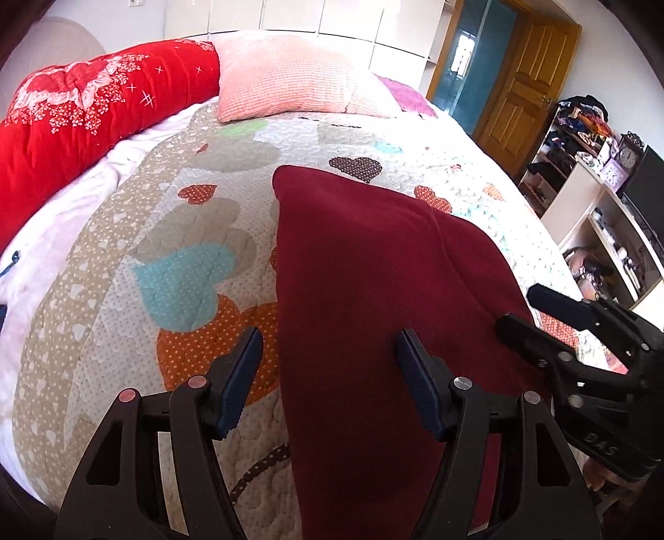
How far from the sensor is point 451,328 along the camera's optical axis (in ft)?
0.437

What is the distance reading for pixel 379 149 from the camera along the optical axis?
0.383 metres

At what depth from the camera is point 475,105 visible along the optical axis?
7.334ft

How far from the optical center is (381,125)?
0.473 m

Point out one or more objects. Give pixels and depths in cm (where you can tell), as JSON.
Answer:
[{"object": "heart-patterned quilt", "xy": [166, 249], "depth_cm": 20.0}, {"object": "wooden door", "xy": [519, 82]}, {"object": "dark red garment", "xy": [374, 291], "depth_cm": 13.4}, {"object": "pink pillow", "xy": [286, 87], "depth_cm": 37.2}, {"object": "red floral duvet", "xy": [82, 116]}]

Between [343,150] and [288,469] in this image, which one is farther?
[343,150]

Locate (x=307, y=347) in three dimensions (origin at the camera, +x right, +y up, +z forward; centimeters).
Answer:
(-0.9, -3.4, 11.4)

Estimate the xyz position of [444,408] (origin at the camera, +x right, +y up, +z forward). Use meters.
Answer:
(0.037, -0.043, 0.066)

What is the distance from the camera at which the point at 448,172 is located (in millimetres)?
375

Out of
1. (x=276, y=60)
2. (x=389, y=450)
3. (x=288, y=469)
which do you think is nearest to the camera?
(x=389, y=450)

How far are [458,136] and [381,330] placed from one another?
0.694m

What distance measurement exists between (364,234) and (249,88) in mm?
392

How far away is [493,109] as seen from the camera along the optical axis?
201.8cm

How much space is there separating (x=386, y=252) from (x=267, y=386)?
109 millimetres

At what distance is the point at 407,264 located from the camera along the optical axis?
0.496ft

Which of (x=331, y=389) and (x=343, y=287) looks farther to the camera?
(x=343, y=287)

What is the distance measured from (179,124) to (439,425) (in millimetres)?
584

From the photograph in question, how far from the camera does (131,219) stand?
0.210 m
